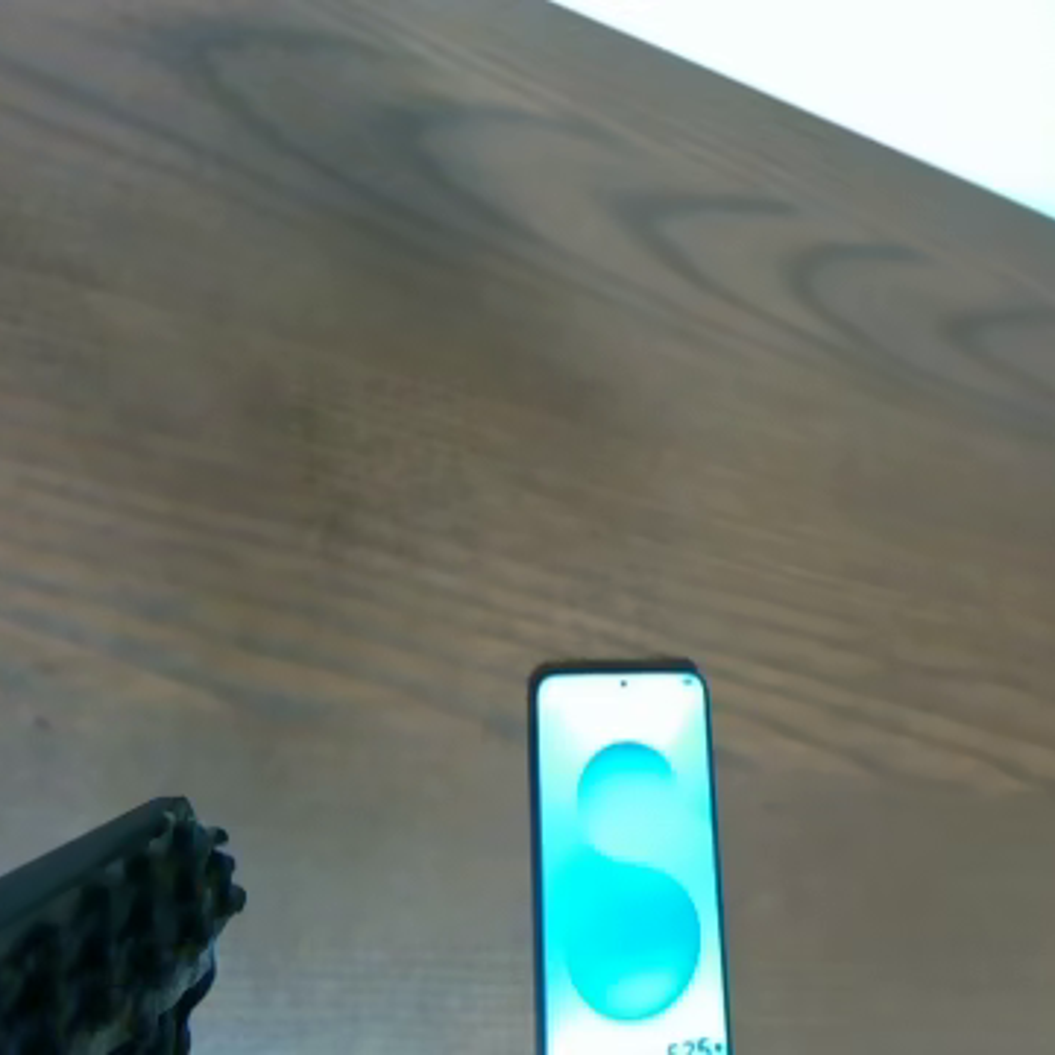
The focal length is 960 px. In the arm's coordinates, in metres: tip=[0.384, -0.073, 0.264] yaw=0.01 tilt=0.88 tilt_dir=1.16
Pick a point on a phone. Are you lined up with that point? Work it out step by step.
Phone: pixel (628, 892)
Going straight down, the gripper lands at: (311, 846)
Offset right in the picture ≈ 0.115 m
Offset up in the picture ≈ -0.015 m
Picture right, in the arm's axes = (cos(yaw), sin(yaw)) = (cos(0.01), sin(0.01)) = (1.000, 0.010)
Picture up, in the arm's axes = (-sin(yaw), cos(yaw)) = (-0.010, 1.000)
Move = offset right × picture right + offset up × picture up = 0.115 × (1.000, 0.010) + (-0.015) × (-0.010, 1.000) = (0.115, -0.014) m
Goal = tip + move = (0.384, -0.073) + (0.115, -0.014) = (0.499, -0.087) m
Distance to move = √(0.115² + (-0.014)²) = 0.116 m
Lined up (within 0.02 m)? 0.116 ≥ 0.02, so no
